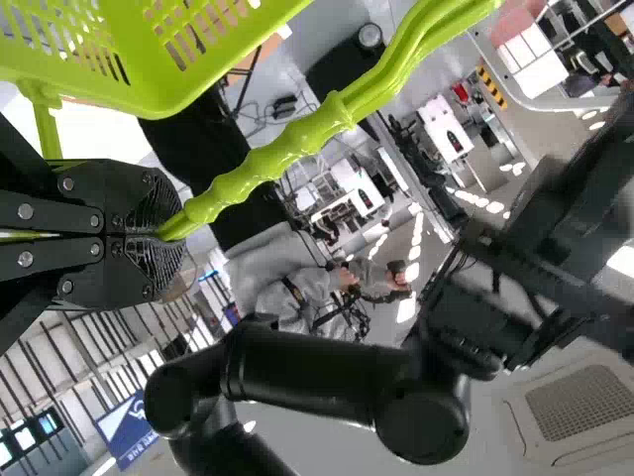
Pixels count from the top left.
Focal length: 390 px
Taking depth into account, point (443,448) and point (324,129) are 33 centimeters apart.
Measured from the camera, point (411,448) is 36 centimeters away.
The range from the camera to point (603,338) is 26 centimeters.
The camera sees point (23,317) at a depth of 14 centimeters.
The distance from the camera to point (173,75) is 38 centimeters.
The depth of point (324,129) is 16 centimeters.
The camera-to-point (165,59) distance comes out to 38 centimeters.
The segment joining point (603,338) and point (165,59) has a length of 43 centimeters.
